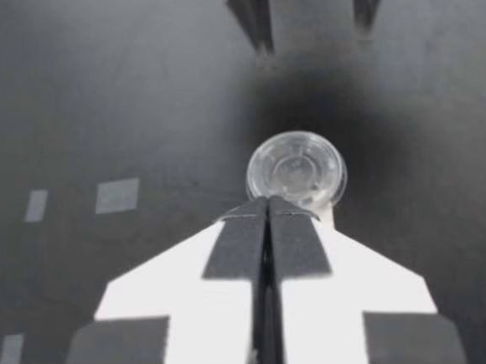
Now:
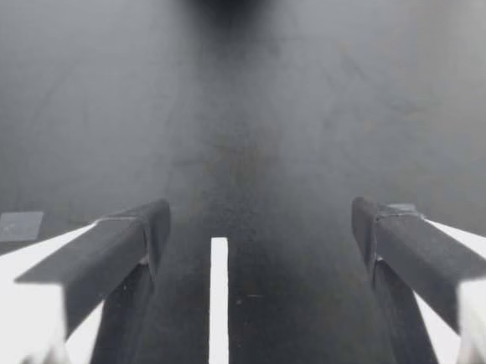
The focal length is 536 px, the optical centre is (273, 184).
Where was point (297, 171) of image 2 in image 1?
[400, 105]
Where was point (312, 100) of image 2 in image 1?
[408, 18]
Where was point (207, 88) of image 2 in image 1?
[288, 20]
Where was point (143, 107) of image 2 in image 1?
[223, 52]
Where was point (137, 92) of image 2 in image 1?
[214, 36]
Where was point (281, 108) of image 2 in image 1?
[374, 32]
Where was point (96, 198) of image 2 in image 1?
[188, 159]
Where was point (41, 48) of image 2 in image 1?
[110, 1]
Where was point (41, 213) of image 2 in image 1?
[136, 181]
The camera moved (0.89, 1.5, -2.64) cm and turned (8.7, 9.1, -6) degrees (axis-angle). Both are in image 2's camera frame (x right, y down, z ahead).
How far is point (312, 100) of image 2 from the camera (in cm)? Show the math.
Match in image 1: (408, 18)
Lens distortion: small
Corrected for the turn = (408, 18) rotated by (-8.7, -9.1, 6) degrees = (329, 117)
Parallax in x = 329 - 312 = 17 px
Pixels from centre = 329 - 273 = 56 px
Depth = (focal length * move right - pixels from centre * move ahead) / parallax = (536 * 0.89 - 56 * (-2.64)) / 17 = (477.04 - (-147.84)) / 17 = 624.88 / 17 = 36.8 cm
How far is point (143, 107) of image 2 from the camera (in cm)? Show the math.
Match in image 1: (223, 52)
Lens distortion: small
Corrected for the turn = (223, 52) rotated by (-8.7, -9.1, 6) degrees = (148, 125)
Parallax in y = 125 - 107 = 18 px
Pixels from centre = 125 - 184 = -59 px
Depth = (focal length * move down - pixels from centre * move ahead) / parallax = (536 * 1.5 - (-59) * (-2.64)) / 18 = (804 - 155.76) / 18 = 648.24 / 18 = 36.0 cm
